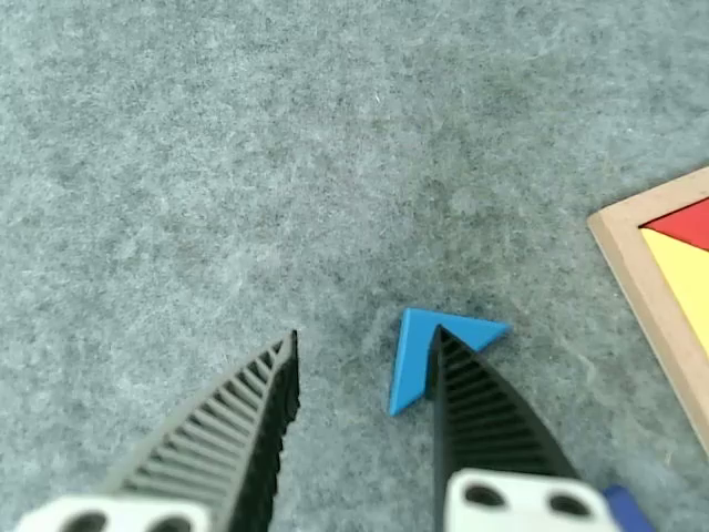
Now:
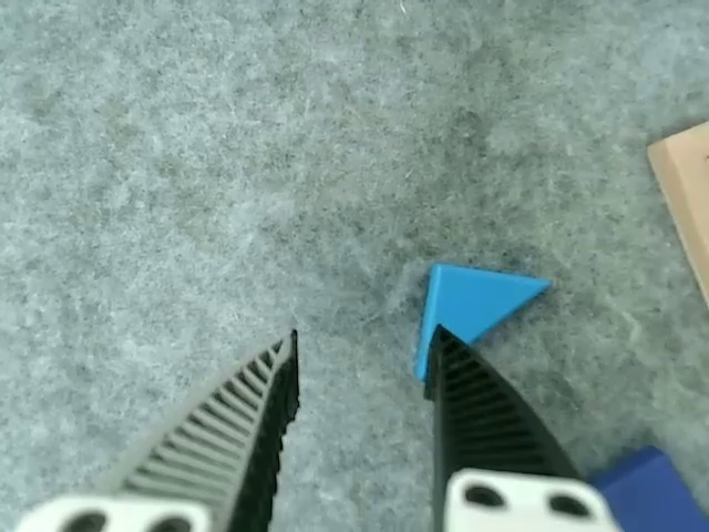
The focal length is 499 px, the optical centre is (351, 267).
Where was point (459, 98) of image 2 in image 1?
[425, 168]
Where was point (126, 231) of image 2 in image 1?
[131, 279]
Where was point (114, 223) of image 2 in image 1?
[121, 272]
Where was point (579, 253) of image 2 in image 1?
[536, 301]
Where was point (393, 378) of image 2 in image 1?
[369, 415]
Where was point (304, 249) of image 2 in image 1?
[289, 297]
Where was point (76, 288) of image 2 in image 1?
[81, 329]
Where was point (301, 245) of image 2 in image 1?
[287, 293]
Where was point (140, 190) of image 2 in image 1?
[146, 243]
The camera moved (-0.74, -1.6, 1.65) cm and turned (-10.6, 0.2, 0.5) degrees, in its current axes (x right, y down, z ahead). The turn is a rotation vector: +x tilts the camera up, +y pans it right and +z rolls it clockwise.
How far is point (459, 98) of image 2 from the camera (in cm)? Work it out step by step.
Same point in image 1: (425, 168)
Lens distortion: small
Without the rotation = (425, 168) rotated by (10.6, -0.2, -0.5) degrees = (426, 67)
Shift in x = 426 - 459 = -33 px
Pixels from centre = 426 - 351 = 75 px
Depth = (focal length * move right - pixels from centre * move ahead) / shift = (499 * (-0.74) - 75 * 1.65) / (-33) = (-369.26 - 123.75) / (-33) = -493.01 / (-33) = 14.9 cm
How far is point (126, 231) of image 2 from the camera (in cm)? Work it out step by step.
Same point in image 1: (131, 279)
Lens distortion: small
Without the rotation = (131, 279) rotated by (10.6, -0.2, -0.5) degrees = (126, 188)
Shift in y = 188 - 231 = -43 px
Pixels from centre = 188 - 267 = -79 px
Depth = (focal length * move down - pixels from centre * move ahead) / shift = (499 * (-1.6) - (-79) * 1.65) / (-43) = (-798.4 - (-130.35)) / (-43) = -668.05 / (-43) = 15.5 cm
